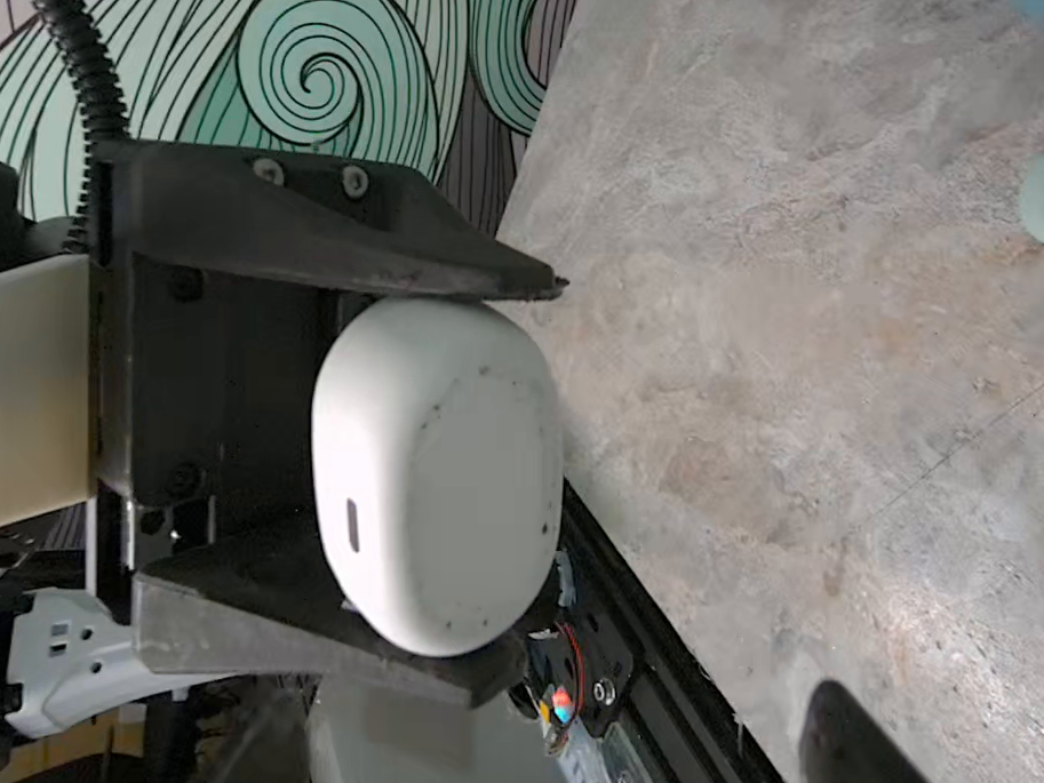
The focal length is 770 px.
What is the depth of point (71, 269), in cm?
16.3
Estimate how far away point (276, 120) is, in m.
0.650
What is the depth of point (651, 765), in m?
0.469
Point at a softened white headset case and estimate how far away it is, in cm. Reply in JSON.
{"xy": [435, 416], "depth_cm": 11.9}
